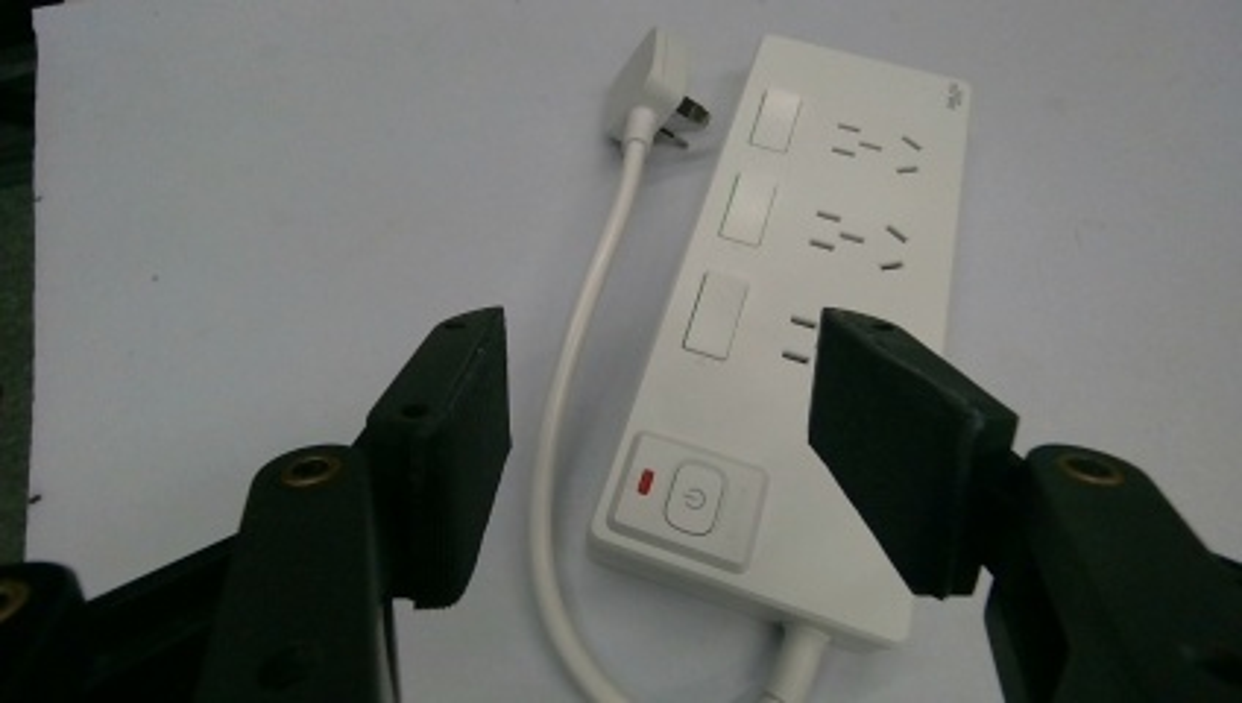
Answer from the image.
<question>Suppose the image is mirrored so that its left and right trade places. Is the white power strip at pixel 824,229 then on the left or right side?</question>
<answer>Left</answer>
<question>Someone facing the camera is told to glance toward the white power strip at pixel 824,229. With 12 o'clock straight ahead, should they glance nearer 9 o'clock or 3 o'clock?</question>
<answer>9 o'clock</answer>
